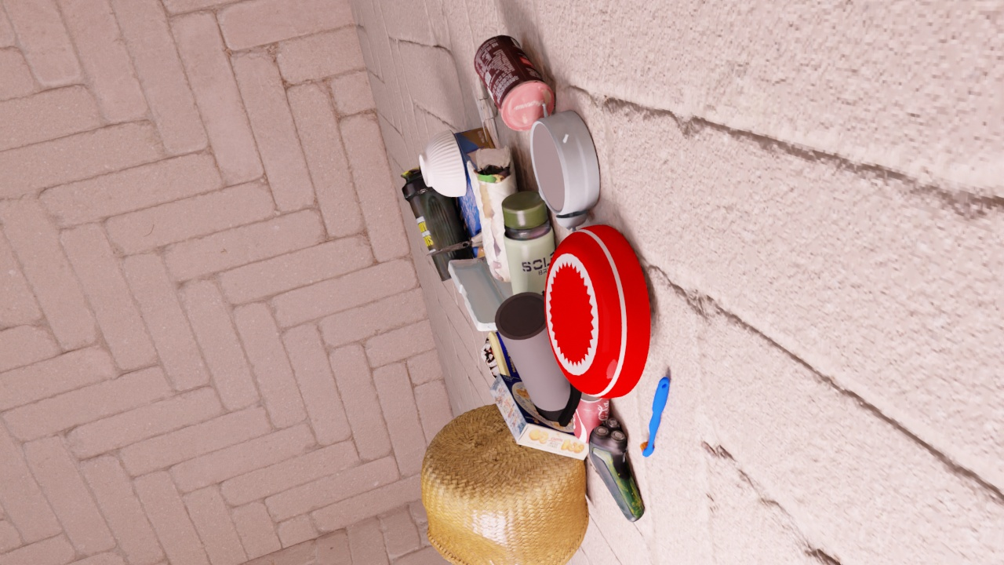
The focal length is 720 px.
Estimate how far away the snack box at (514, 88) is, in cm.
93.5
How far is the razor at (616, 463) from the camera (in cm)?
102.7
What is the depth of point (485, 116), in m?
1.175
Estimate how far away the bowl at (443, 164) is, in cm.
126.0
